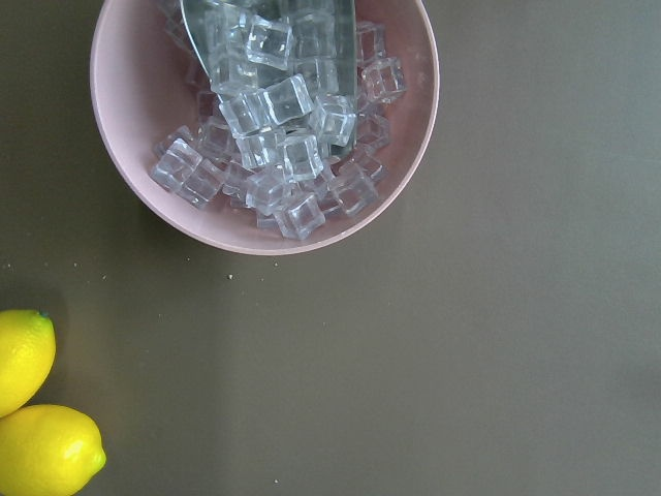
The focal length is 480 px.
Now find how far the surface at 397,184 is from the pink ice bowl at 122,102. Report lengths in inches. Number only.
6.9
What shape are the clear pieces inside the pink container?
Small, rounded-edged cubes
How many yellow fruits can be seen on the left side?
There are two yellow fruits on the left side.
What's the camera's distance to the pink ice bowl at 122,102 in inches? Number only.
11.5
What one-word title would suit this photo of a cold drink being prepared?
Ice
Tell me how far into the scene the surface at 511,364 sits, measured from the camera. Report lengths in inches. Number only.
15.8
